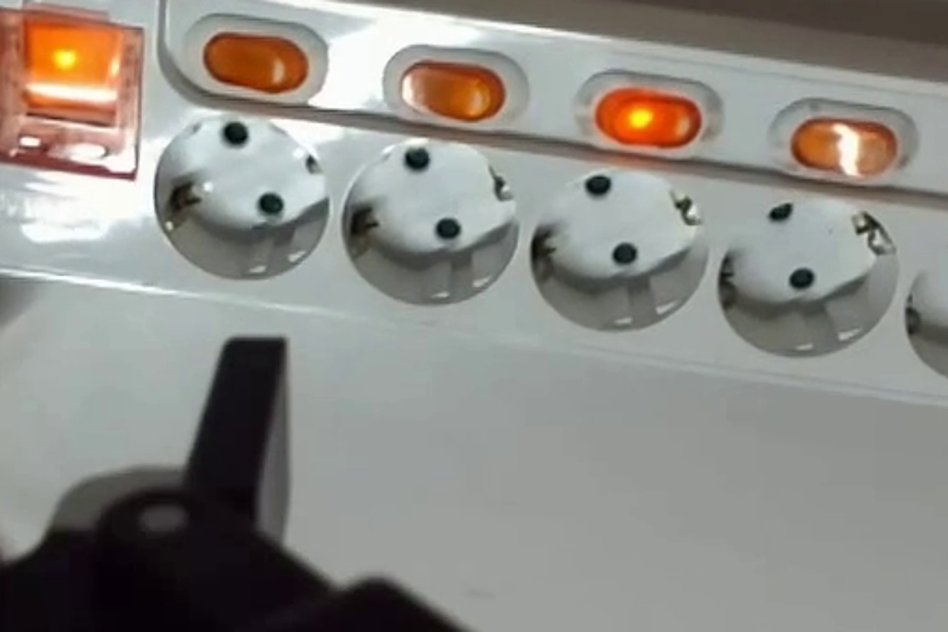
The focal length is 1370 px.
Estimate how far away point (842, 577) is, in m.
0.385
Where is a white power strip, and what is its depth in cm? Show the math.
Pixel: (708, 192)
Edge pixels: (600, 353), (649, 7)
Apparent size = √((649 − 600)² + (353 − 7)²) = 349 px
Physical size ≈ 7.8 cm
Distance from the camera = focal length × physical size / apparent size = 1370 × 7.8 / 349 = 30.6 cm
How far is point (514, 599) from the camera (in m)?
0.393
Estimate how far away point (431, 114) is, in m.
0.294
